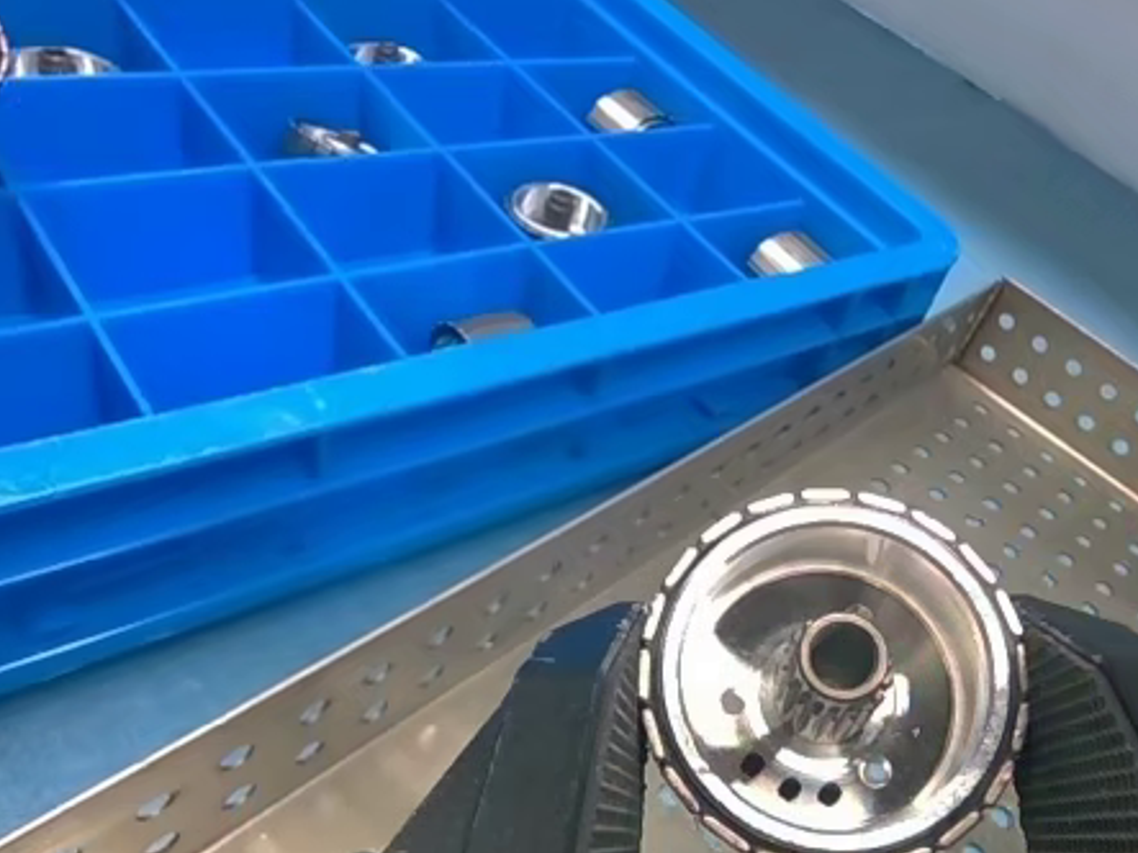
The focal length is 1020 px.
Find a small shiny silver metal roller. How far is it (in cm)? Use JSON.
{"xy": [625, 109], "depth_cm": 38.6}
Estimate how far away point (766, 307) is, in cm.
27.0
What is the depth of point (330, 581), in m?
0.245
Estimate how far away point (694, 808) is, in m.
0.090
